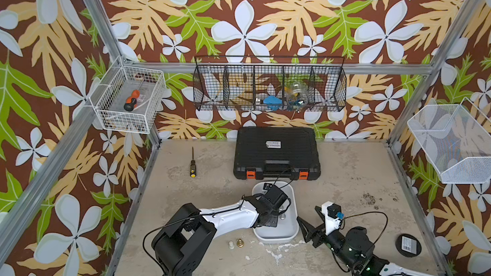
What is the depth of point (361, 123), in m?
1.191
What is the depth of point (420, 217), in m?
1.020
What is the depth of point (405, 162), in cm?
118.4
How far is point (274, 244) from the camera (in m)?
0.899
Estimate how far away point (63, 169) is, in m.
0.636
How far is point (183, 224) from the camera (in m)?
0.503
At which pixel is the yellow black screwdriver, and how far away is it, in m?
(193, 165), 1.112 m
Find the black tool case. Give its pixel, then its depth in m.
(265, 152), 1.103 m
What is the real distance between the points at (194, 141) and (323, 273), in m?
0.866
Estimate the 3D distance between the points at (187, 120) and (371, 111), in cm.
86.7
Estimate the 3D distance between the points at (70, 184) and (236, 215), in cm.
50.0
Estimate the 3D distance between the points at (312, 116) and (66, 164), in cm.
94.0
